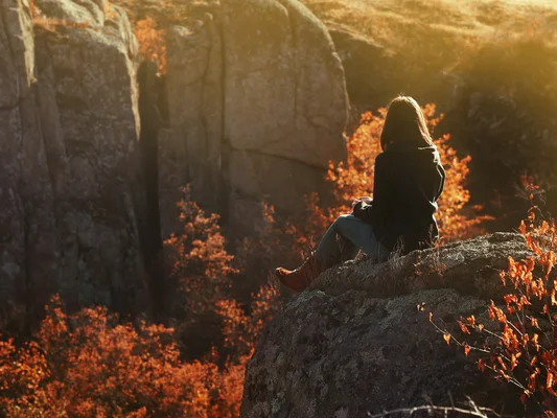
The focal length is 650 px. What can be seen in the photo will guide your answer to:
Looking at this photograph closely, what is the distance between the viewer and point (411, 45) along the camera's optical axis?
38261 millimetres

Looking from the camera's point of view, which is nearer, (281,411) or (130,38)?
(281,411)

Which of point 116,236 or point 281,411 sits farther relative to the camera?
point 116,236

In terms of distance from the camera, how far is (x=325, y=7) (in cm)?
4381

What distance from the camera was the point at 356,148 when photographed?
34011 mm

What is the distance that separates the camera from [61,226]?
32167mm

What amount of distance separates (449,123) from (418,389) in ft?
98.9

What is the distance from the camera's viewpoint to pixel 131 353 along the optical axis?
95.2ft

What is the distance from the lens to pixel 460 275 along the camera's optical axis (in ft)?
22.6

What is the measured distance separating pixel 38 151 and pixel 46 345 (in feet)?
30.6

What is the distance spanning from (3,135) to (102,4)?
9250 millimetres

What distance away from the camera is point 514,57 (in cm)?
3390

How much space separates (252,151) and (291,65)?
4.91 m

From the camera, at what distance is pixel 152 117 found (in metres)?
35.5

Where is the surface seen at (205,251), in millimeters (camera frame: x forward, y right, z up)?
(32443, -3639, -2105)

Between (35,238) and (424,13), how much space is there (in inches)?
1150

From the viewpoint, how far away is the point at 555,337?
19.0 feet

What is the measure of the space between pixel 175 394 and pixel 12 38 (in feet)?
58.5

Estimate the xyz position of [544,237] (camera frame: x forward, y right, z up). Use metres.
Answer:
(6.77, 2.74, -0.30)

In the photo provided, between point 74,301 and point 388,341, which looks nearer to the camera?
point 388,341

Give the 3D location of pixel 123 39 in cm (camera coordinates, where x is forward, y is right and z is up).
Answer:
(3365, -800, 878)
